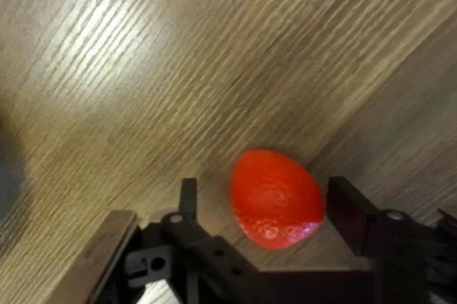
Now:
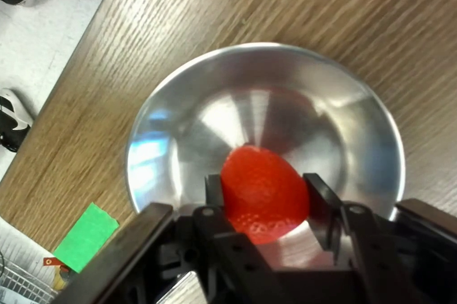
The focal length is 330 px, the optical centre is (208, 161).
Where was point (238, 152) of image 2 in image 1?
moved
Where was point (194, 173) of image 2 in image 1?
out of view
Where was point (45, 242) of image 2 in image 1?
out of view
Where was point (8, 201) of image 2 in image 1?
out of view
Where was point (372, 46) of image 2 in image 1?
out of view
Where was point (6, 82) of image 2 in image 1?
out of view
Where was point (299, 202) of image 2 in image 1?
moved
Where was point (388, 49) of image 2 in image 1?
out of view
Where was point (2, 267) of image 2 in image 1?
out of view
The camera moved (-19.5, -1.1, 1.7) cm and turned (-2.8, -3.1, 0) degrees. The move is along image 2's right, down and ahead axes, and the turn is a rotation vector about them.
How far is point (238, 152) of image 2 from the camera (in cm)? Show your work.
Same point in image 1: it moved, so can't triangulate
Depth by eye ≈ 16.7 cm
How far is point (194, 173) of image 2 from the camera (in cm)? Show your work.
Same point in image 1: out of view, so can't triangulate
Depth by eye ≈ 19.7 cm
